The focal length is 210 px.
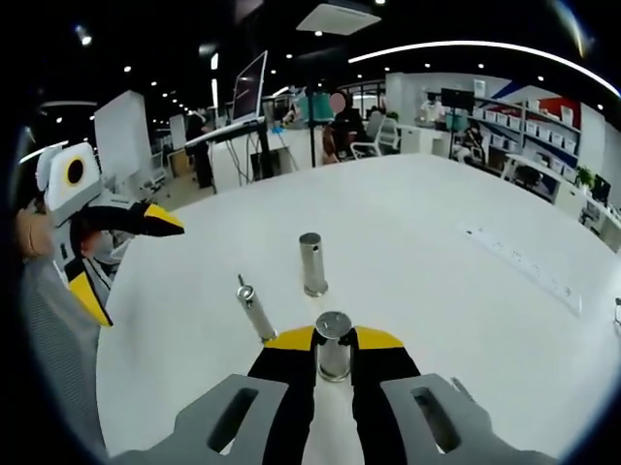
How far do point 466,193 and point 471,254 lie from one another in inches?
11.21

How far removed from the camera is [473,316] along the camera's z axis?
15.9 centimetres

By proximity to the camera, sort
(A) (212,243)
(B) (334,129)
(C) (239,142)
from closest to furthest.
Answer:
(A) (212,243)
(C) (239,142)
(B) (334,129)

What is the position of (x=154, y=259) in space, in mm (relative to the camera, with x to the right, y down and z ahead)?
(-291, 38, 265)

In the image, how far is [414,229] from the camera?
0.301 metres

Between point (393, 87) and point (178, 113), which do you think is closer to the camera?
point (178, 113)

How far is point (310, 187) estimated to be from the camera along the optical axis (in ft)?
1.549

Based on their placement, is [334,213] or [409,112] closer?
[334,213]

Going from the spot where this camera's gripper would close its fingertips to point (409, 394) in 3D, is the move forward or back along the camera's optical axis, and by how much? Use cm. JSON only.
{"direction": "back", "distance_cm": 8.1}

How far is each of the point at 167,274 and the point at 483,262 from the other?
45.3cm

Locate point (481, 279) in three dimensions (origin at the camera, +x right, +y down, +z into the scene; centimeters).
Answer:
(19.8, 5.3, 19.8)

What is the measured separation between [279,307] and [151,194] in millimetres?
4568

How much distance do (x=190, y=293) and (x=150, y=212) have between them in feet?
0.375

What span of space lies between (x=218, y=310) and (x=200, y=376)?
0.257 ft

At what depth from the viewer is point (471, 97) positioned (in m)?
2.229

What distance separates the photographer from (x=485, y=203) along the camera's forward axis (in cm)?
38.0

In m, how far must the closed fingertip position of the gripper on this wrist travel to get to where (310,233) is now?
0.089

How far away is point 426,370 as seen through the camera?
0.411 ft

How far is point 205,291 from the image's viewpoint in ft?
0.695

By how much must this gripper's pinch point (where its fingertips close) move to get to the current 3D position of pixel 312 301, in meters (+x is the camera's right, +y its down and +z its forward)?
(-0.015, 0.004, 0.074)

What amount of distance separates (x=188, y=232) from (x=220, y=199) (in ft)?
0.493

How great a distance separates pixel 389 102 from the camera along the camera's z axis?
463.2 cm

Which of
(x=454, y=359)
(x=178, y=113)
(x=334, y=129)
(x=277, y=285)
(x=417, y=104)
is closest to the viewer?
(x=454, y=359)

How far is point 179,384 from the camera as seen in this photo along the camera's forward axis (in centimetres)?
11.2

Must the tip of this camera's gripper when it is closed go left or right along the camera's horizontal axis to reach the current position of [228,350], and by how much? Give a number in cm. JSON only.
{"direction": "left", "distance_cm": 9.0}

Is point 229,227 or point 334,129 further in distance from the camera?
point 334,129

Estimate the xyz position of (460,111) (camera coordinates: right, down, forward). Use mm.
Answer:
(2899, -2653, 3033)
